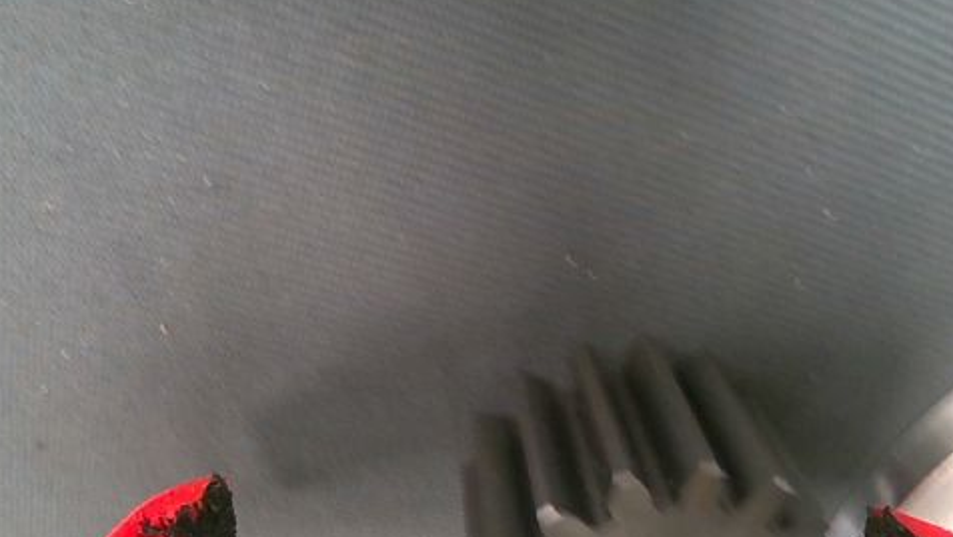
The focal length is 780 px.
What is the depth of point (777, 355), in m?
0.098
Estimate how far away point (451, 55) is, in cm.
7.5
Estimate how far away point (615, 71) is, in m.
0.077
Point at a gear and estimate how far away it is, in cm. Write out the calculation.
Position in the image: (645, 535)
Endpoints: (467, 536), (825, 513)
Span in the image = √((825 − 467)² + (536 − 513)²) = 359 px
True span ≈ 3.8 cm
Distance = focal length × true span / span in the image = 780 × 3.8 / 359 = 8.3 cm
